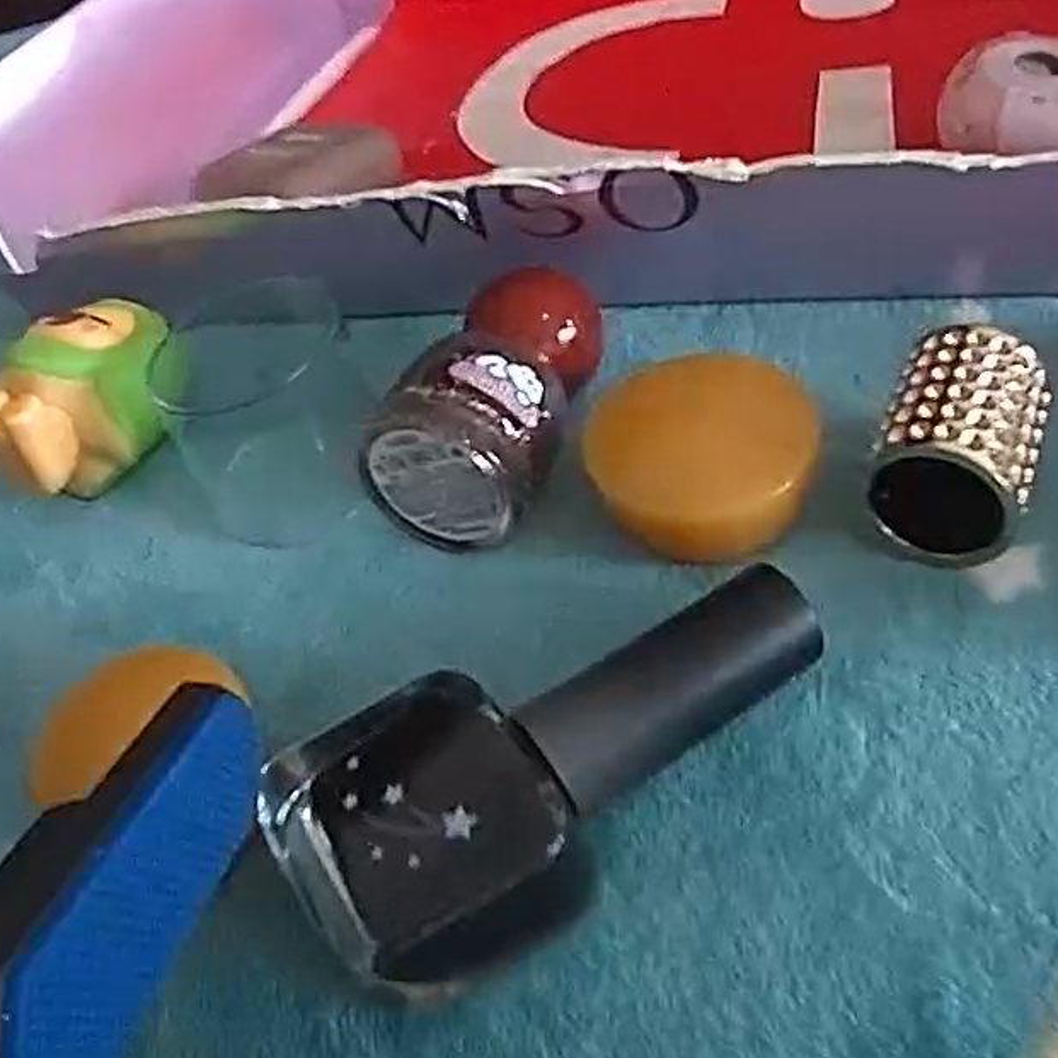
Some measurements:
### To have a horizontal scan of the image reach the dark nail polish bottle @ [423, 828] before the studded gold cylinder @ [971, 404], should it begin at the left or right edge?
left

### An instruction says 'move ___ from the dark nail polish bottle @ [423, 828] to reach the studded gold cylinder @ [971, 404]' in the camera's view. Which word would make it wrong, right or left?
left

### Sorting the studded gold cylinder @ [971, 404] and the dark nail polish bottle @ [423, 828] by pixel row counted from the top, largest first, which ends up first in the list: the dark nail polish bottle @ [423, 828] or the studded gold cylinder @ [971, 404]?
the dark nail polish bottle

